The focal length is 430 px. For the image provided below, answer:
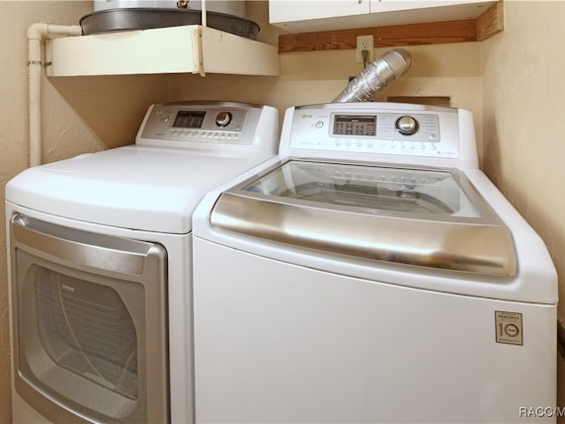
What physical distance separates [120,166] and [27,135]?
1.29 feet

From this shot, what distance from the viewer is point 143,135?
5.04 feet

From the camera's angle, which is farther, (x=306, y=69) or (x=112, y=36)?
(x=306, y=69)

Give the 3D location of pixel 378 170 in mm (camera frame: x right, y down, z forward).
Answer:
(259, -111, 1159)

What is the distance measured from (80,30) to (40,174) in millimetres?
528

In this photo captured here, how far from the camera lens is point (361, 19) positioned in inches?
50.9

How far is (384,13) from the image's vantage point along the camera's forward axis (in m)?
1.21

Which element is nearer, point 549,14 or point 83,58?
point 549,14

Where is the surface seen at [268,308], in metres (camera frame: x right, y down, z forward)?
(-0.03, 0.17, 0.77)

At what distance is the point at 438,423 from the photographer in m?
0.68

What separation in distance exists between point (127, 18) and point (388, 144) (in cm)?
80

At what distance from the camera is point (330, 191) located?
976 mm

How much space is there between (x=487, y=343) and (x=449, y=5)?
2.98ft

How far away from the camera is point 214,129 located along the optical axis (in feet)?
4.67

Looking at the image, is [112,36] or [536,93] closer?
[536,93]

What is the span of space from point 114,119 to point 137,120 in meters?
0.13

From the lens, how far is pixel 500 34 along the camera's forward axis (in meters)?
1.15

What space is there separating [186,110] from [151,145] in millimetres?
175

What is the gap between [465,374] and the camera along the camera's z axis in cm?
65

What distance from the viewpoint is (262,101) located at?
1.70 meters

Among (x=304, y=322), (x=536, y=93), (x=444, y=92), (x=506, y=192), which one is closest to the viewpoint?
(x=304, y=322)

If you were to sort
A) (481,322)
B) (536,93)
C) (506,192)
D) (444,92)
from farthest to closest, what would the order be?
(444,92)
(506,192)
(536,93)
(481,322)

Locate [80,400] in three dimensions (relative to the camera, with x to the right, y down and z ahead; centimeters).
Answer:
(-49, 46, 105)
